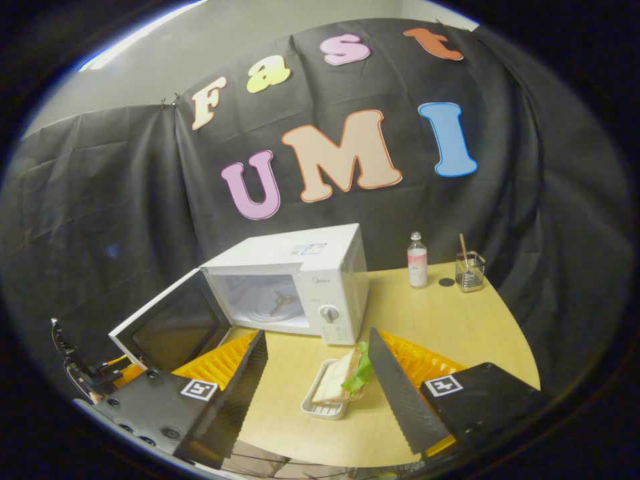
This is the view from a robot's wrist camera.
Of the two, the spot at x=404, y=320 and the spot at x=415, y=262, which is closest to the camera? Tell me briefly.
The spot at x=404, y=320 is closer.
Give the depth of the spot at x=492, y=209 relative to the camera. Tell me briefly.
Roughly 55.5 centimeters from the viewpoint.
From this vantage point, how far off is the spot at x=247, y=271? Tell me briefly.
The camera is 48.6 centimeters from the spot at x=247, y=271.
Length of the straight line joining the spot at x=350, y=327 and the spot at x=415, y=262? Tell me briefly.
It's about 29.6 centimeters.
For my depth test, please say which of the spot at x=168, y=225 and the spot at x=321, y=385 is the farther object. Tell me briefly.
Looks like the spot at x=168, y=225.
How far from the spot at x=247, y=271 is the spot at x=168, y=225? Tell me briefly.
That's roughly 79.3 centimeters.
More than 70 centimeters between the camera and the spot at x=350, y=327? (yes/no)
no
